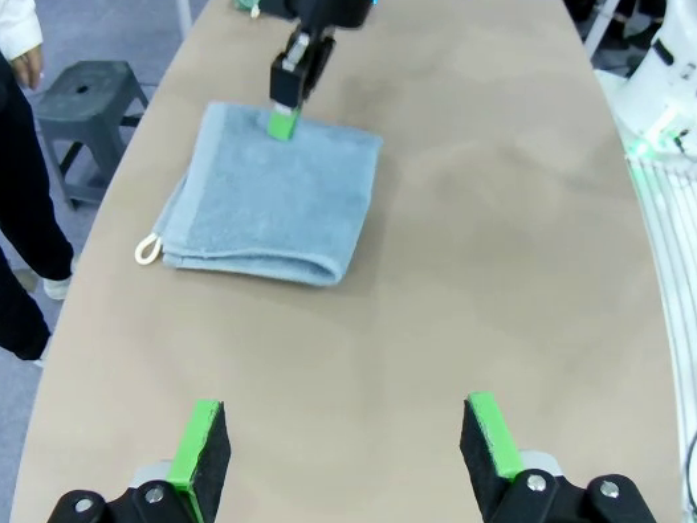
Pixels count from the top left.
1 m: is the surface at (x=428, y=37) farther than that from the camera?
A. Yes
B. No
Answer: B.
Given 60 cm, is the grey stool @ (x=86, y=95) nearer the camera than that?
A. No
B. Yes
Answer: A.
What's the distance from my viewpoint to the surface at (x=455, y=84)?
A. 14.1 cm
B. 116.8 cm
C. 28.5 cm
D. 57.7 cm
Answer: D.
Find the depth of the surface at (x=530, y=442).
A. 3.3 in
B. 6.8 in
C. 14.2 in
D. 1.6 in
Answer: C.
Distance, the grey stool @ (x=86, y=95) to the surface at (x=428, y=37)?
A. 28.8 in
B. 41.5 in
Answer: B.
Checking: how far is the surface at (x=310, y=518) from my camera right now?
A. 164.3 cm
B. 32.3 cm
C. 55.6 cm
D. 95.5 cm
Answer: B.
